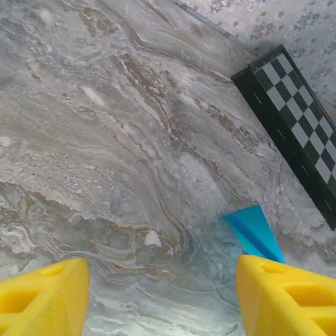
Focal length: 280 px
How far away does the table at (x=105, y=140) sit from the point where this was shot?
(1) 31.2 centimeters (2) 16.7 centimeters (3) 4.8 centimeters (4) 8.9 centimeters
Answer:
(1)
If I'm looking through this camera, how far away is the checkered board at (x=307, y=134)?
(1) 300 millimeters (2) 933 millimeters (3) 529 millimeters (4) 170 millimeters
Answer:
(3)
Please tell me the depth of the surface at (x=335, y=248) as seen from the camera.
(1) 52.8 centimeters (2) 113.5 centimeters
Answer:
(1)
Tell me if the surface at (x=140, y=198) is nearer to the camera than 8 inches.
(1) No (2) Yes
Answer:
(1)
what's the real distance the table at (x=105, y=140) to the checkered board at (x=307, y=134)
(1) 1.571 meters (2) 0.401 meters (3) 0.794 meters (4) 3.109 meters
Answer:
(2)
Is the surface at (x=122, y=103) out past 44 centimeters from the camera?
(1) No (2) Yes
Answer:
(1)
